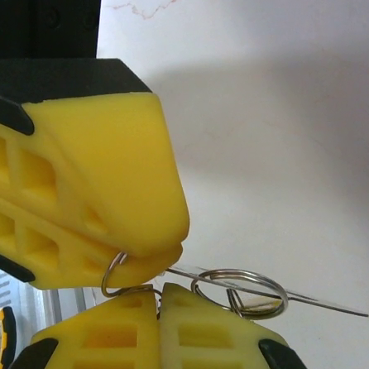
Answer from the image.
<question>What distance is point [69, 338] from the camera at in cm?</question>
<answer>6.2</answer>
<question>What distance is point [223, 239] from the camera at in cm?</question>
<answer>29.7</answer>
<question>What distance is point [209, 188] from the camera at in cm?</question>
<answer>31.7</answer>
<question>What distance is point [149, 182] from the camera at in cm?</question>
<answer>6.8</answer>
